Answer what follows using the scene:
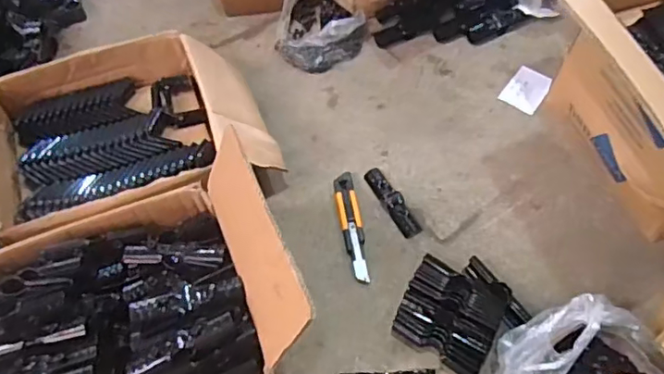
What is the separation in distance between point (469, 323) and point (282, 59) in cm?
59.4

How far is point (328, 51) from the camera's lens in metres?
1.077

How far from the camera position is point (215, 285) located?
0.696 metres

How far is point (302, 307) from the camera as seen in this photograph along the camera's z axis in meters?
0.589

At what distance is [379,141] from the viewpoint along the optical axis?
99.8 cm

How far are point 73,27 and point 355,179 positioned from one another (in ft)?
2.188

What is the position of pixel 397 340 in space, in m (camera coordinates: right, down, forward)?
(0.091, 0.214, 0.814)

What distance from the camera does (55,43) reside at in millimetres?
1129

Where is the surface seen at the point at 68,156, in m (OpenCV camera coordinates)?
(-0.408, -0.047, 0.902)

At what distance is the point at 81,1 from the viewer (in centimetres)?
119.3

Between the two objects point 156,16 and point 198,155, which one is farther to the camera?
point 156,16

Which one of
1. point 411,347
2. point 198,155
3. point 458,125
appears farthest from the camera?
point 458,125

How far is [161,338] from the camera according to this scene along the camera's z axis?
67.9 centimetres

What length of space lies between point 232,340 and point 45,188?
416mm

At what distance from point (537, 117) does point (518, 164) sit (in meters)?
0.108

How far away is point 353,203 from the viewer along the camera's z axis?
918mm

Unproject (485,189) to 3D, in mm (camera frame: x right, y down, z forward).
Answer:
(248, 4, 939)

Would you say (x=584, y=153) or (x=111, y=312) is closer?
(x=111, y=312)

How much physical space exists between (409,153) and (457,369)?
1.194ft

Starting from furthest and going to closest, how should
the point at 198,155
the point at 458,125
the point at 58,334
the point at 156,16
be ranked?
the point at 156,16 > the point at 458,125 > the point at 198,155 > the point at 58,334

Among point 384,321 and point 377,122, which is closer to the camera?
point 384,321

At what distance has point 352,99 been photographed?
3.455 feet

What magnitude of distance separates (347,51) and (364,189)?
0.302 metres
